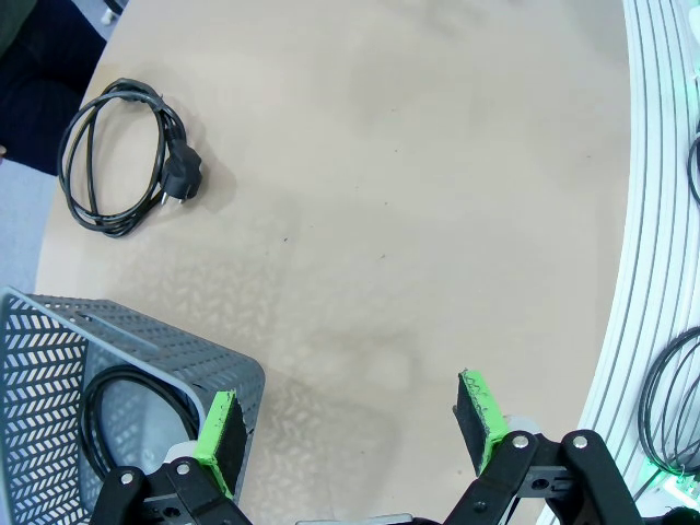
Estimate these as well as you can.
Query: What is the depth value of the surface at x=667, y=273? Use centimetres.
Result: Roughly 29.4 centimetres from the viewpoint.
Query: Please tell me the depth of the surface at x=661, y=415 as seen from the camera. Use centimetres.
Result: 29.3 centimetres, roughly.
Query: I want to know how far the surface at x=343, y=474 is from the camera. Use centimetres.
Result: Somewhere near 32.3 centimetres.
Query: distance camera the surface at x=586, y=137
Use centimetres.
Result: Around 30.3 centimetres.
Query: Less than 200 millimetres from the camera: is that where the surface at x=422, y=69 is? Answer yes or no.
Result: no
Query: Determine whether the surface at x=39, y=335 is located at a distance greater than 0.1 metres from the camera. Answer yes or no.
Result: yes
